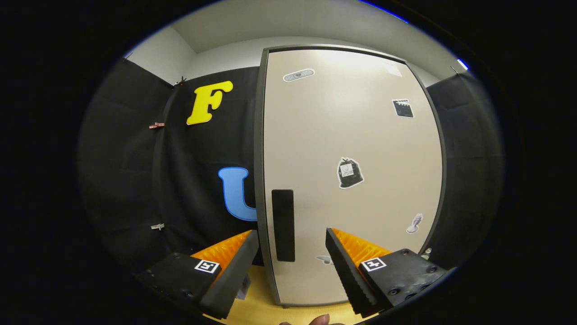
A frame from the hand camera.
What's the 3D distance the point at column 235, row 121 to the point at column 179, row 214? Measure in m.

0.76

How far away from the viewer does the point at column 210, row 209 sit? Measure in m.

0.71

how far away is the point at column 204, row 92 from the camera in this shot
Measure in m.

0.78

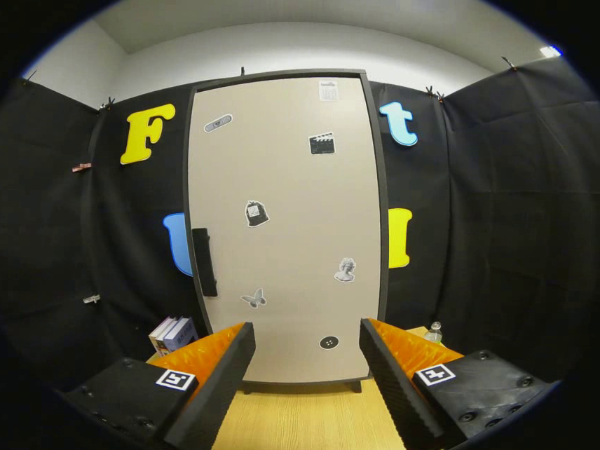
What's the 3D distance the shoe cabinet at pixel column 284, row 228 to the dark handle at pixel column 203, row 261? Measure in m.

0.17

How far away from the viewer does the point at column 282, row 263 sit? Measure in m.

0.40

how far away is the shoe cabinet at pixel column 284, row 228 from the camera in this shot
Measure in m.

0.39

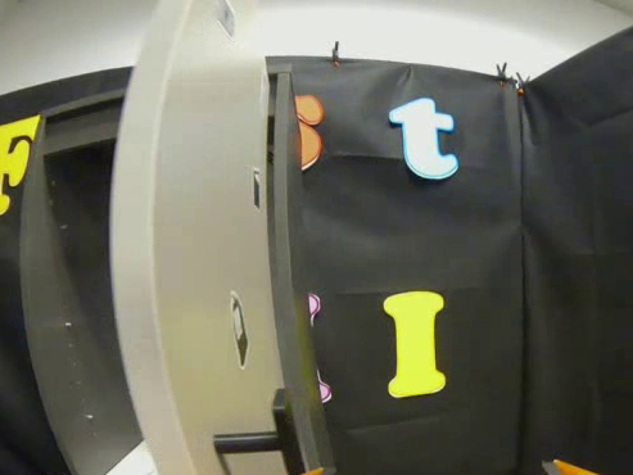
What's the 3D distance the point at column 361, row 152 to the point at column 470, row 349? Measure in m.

0.62

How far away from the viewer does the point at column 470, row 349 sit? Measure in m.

0.95

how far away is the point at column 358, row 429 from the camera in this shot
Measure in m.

0.89

